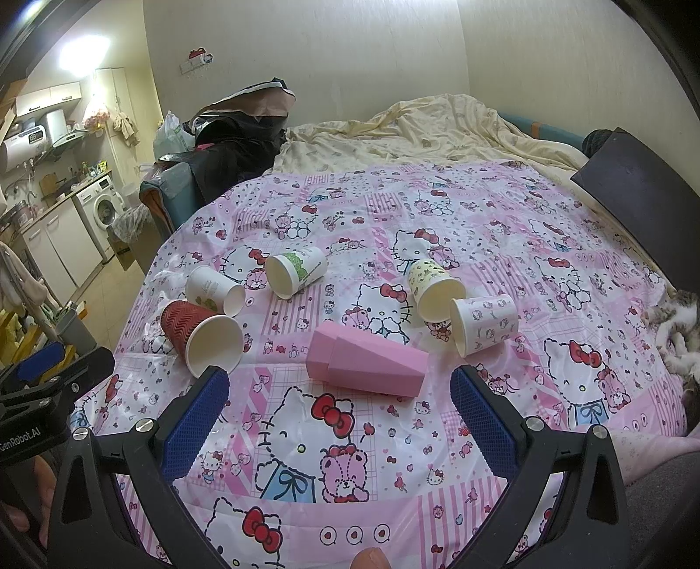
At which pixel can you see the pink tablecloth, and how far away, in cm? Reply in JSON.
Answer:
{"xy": [503, 228], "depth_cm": 47.0}

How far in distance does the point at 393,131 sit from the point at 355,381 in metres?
1.380

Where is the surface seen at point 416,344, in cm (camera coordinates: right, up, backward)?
(9.7, -6.6, -32.4)

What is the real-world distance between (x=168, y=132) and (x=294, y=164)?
0.645m

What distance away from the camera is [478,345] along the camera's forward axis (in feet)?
0.863

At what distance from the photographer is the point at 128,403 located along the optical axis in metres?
0.256

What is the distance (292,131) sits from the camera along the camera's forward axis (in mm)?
1401

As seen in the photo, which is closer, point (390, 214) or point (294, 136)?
point (390, 214)

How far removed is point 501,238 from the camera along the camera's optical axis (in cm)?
44.4

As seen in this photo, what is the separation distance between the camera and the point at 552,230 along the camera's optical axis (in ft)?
1.468

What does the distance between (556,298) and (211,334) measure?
0.482 metres

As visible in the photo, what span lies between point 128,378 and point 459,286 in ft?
1.583

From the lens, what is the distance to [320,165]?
100.2 centimetres

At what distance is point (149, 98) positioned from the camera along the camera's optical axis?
216.5 centimetres

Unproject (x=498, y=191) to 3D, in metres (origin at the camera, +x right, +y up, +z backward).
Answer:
(0.443, 0.277, -0.614)

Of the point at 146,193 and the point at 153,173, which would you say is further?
the point at 153,173

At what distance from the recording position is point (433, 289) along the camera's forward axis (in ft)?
1.030
